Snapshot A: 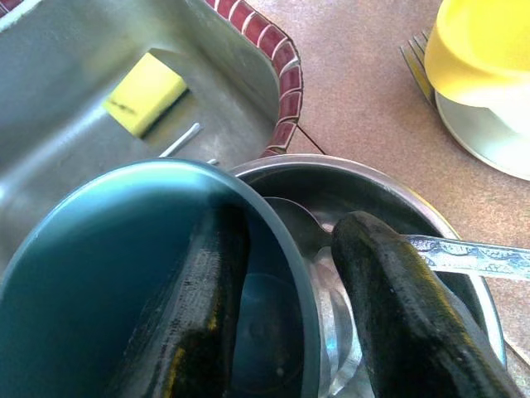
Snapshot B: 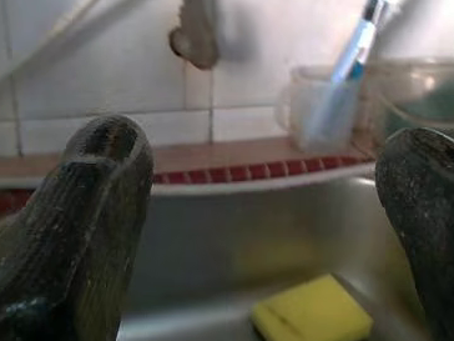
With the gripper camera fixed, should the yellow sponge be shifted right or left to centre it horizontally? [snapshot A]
right
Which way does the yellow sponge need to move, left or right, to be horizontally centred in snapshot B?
left
